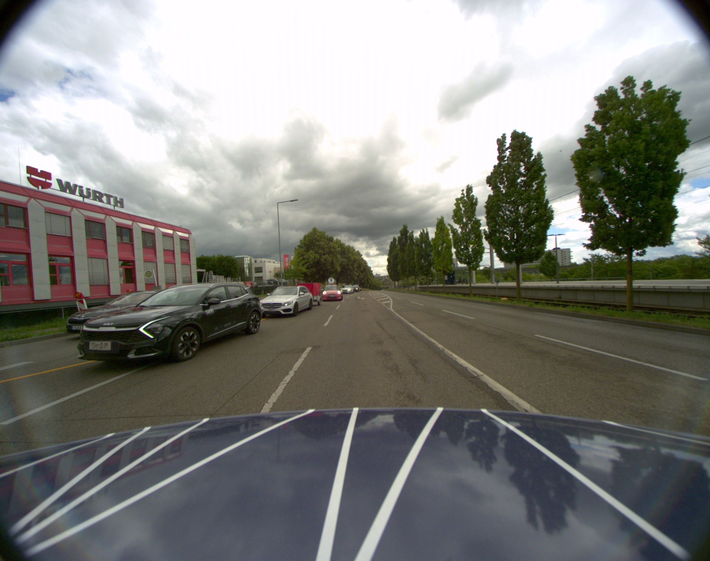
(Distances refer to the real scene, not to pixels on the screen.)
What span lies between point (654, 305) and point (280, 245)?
29.7 metres

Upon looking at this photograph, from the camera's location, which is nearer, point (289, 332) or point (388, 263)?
point (289, 332)

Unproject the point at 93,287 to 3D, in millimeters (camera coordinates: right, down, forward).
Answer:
(-19577, 285, 18566)

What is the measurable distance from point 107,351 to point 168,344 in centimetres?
85

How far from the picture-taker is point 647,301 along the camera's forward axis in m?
12.9

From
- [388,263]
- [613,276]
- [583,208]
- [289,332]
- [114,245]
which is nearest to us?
[289,332]

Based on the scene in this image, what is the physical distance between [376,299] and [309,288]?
7211 mm

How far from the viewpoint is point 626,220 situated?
8693mm

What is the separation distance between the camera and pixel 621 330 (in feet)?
23.5

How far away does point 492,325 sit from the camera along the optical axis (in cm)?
861

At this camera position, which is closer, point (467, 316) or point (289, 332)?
point (289, 332)

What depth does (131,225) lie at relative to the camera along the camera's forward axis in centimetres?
2158

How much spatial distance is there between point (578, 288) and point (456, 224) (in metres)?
9.04

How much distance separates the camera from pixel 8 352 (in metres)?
6.95

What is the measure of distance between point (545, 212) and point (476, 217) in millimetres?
6392

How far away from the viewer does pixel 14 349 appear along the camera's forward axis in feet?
23.7

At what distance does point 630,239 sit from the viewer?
321 inches

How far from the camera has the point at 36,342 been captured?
25.3 ft

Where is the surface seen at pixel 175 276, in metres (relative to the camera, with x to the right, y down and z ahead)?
(-18.79, -0.70, 25.85)

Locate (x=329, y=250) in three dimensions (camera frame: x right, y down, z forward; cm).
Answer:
(-456, -548, 4162)

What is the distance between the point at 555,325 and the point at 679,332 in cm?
249

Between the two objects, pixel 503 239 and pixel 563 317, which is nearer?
pixel 563 317

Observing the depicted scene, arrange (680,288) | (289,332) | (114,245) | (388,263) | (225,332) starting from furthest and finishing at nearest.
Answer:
(388,263) → (114,245) → (680,288) → (289,332) → (225,332)
